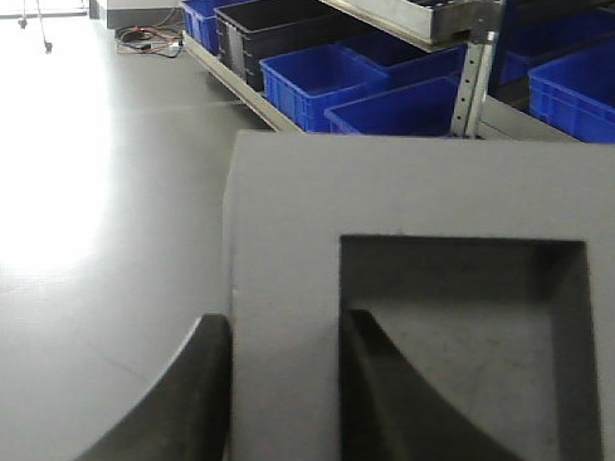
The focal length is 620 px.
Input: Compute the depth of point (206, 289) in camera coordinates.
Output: 173.5 cm
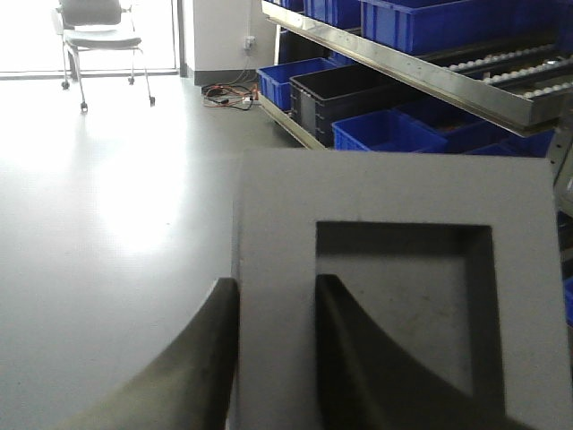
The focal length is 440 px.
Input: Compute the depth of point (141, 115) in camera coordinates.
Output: 294.6 cm
